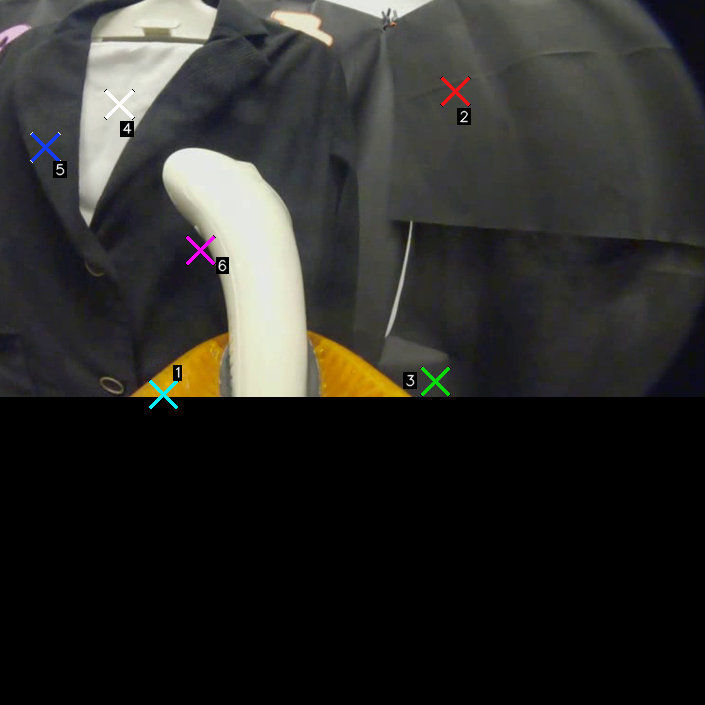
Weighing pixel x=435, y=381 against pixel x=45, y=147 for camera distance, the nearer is pixel x=45, y=147.
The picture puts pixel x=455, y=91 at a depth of 66 centimetres.
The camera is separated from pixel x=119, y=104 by 18 centimetres.
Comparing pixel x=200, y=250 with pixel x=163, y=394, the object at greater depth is pixel x=200, y=250.
